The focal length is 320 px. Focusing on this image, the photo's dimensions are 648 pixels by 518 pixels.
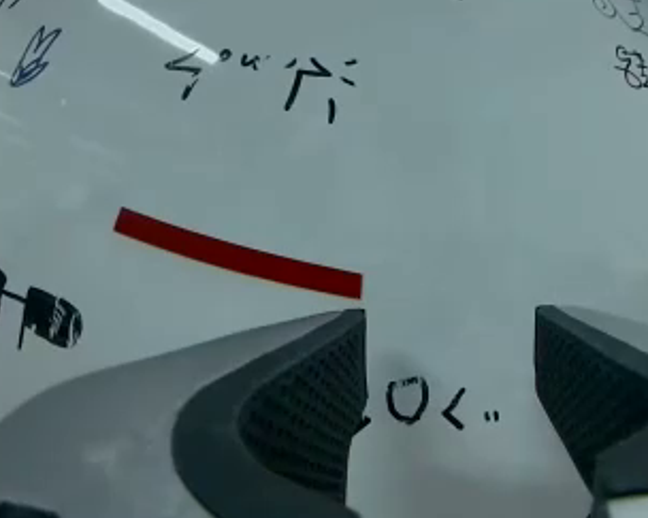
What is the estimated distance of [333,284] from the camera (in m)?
0.138

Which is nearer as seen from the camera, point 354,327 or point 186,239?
point 354,327

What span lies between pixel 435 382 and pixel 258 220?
3.95 inches

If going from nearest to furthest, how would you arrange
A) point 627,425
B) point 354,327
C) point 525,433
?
point 627,425, point 354,327, point 525,433

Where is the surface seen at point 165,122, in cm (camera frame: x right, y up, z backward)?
(-7.4, 5.5, -14.0)

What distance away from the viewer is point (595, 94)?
14.0cm

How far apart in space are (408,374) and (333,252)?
0.196 ft

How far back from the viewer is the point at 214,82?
0.460 feet

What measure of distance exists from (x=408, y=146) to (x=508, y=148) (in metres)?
0.056

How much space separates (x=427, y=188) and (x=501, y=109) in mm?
66

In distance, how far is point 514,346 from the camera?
138 millimetres

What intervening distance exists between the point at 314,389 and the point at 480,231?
0.335ft

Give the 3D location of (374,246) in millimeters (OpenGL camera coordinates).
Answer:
(21, 5, -139)

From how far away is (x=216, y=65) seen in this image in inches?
5.52

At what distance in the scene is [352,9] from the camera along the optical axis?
5.55 inches

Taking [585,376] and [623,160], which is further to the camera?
[623,160]

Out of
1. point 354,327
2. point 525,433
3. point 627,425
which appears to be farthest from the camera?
point 525,433

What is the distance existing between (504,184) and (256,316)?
0.418ft

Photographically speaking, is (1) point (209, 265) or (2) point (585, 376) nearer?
(2) point (585, 376)

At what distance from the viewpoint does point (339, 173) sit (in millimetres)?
140

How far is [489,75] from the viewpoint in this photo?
0.140 m

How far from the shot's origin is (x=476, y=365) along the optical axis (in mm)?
138

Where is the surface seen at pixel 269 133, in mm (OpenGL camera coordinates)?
(-26, 53, -140)
